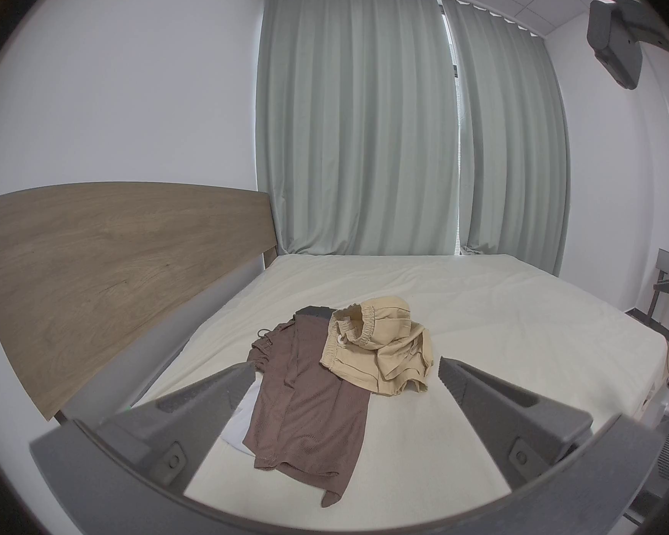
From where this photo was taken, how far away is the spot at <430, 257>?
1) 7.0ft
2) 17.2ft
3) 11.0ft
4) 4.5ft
4)
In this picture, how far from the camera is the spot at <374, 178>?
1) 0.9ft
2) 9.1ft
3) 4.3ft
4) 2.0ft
3)
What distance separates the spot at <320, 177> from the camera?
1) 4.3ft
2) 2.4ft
1)
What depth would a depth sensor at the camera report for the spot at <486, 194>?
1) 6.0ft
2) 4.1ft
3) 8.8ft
2)
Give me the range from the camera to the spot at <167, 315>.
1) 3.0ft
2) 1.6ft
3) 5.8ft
2)
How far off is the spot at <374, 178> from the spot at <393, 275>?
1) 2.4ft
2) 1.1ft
1)
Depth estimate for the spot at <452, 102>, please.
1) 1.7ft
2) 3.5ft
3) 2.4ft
2)
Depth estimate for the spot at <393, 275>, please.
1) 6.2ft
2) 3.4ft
2)
